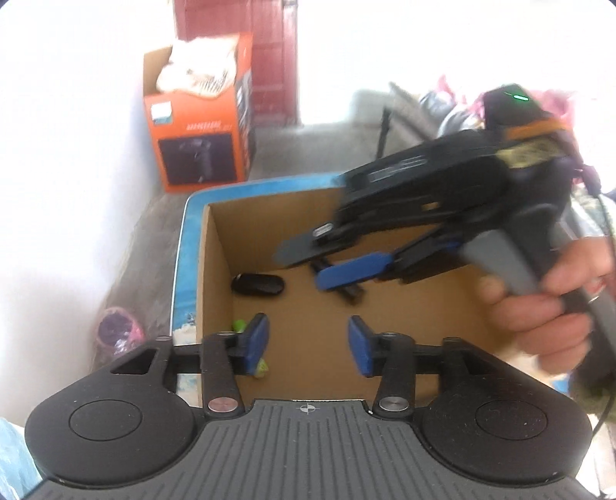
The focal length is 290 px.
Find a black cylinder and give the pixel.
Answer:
(351, 293)

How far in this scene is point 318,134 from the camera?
181.9 cm

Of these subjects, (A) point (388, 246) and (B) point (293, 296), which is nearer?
(B) point (293, 296)

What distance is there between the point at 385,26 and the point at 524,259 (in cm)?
203.7

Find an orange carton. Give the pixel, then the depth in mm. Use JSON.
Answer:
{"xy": [196, 127], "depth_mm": 1091}

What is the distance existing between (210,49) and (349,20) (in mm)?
997

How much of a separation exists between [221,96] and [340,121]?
1.153 meters

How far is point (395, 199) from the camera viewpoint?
155mm

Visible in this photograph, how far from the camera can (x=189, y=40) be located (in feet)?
4.411

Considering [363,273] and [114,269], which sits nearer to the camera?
[363,273]

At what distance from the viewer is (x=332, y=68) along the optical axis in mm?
1651

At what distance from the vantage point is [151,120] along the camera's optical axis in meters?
1.038

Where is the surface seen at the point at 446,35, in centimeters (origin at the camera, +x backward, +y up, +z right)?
(-147.1, 158.1, 98.6)

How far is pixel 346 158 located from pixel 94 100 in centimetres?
132.6

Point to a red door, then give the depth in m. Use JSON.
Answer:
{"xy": [273, 58], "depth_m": 1.551}

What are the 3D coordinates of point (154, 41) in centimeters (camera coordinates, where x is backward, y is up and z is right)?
(-108.4, 116.0, -84.7)

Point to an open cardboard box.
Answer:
(214, 265)

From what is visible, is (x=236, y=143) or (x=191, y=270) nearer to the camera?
(x=191, y=270)

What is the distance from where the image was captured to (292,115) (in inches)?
73.44

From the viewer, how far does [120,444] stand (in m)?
0.040

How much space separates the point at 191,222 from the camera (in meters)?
0.436
